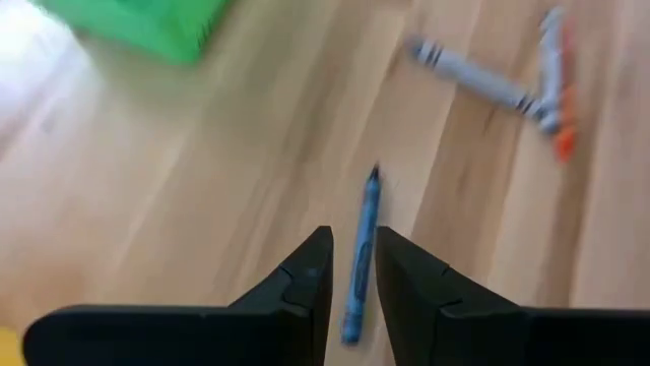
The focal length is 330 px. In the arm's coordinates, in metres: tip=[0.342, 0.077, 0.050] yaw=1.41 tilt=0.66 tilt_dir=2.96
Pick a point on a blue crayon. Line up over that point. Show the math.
Blue crayon: pixel (352, 320)
Where the gripper would land: (345, 260)
Gap right in the image ≈ 0.004 m
Gap up in the image ≈ -0.029 m
Image right, in the arm's axes = (cos(yaw), sin(yaw)) = (cos(1.41), sin(1.41)) = (0.160, 0.987)
Image up, in the arm's axes = (-sin(yaw), cos(yaw)) = (-0.987, 0.160)
Move = gap right * image right + gap up * image up = 0.004 * (0.160, 0.987) + (-0.029) * (-0.987, 0.160) = (0.029, -0.001) m
Goal = tip + move = (0.342, 0.077) + (0.029, -0.001) = (0.371, 0.076) m
Length of the move = sqrt(0.029^2 + (-0.001)^2) = 0.029 m
Already lined up (within 0.02 m)? 0.029 >= 0.02, so no
